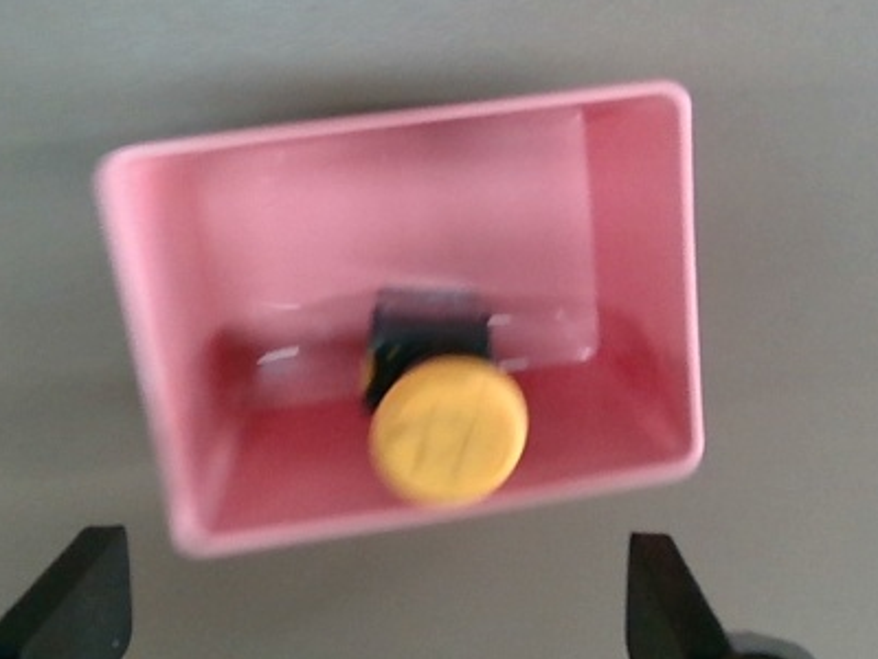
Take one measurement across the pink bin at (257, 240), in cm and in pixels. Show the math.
True size ≈ 14.5 cm
Edges: (135, 355), (694, 279)
Apparent size = √((694 − 135)² + (355 − 279)²) = 564 px
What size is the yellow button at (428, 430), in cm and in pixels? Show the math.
True size ≈ 3.9 cm
Edges: (372, 430), (525, 430)
Apparent size = 525 − 372 = 153 px
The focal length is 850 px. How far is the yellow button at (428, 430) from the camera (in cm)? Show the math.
Distance from the camera = focal length × true size / apparent size = 850 × 3.9 / 153 = 21.7 cm
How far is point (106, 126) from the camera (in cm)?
26.5
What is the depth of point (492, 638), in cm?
32.4
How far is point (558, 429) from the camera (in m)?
0.264
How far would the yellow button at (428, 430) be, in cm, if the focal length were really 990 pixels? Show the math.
Distance from the camera = focal length × true size / apparent size = 990 × 3.9 / 153 = 25.2 cm
